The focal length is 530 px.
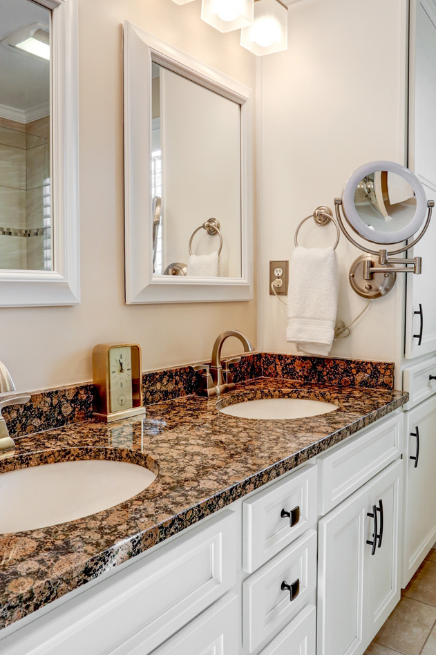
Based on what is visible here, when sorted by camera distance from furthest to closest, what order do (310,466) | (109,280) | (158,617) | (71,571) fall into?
1. (109,280)
2. (310,466)
3. (158,617)
4. (71,571)

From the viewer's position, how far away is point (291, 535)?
110 centimetres

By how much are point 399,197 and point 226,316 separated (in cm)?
69

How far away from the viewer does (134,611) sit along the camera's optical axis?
0.73 m

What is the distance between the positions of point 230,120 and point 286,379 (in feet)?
3.12

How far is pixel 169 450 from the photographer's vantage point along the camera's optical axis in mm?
1092

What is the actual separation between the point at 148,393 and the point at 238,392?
337 millimetres

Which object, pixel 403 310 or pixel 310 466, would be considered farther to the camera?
pixel 403 310

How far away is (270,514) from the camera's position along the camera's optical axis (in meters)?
1.03

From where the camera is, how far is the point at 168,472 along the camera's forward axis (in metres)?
0.96

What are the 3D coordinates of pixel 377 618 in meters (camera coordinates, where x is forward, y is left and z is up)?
(1.59, -0.48, -0.87)

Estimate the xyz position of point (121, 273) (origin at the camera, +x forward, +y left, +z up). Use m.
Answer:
(1.45, 0.26, 0.15)

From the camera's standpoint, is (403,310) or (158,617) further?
(403,310)

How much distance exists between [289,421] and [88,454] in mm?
508

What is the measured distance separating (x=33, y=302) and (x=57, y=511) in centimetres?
47

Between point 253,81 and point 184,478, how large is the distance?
1.59 meters

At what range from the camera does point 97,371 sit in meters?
1.36

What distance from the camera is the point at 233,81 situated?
5.97 ft

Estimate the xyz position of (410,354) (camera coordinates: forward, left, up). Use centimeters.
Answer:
(174, -64, -9)

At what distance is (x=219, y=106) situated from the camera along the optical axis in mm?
1791

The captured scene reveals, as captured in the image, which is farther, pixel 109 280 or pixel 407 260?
pixel 407 260

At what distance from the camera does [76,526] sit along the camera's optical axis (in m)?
0.75

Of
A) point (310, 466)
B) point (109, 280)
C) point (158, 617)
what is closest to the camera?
point (158, 617)
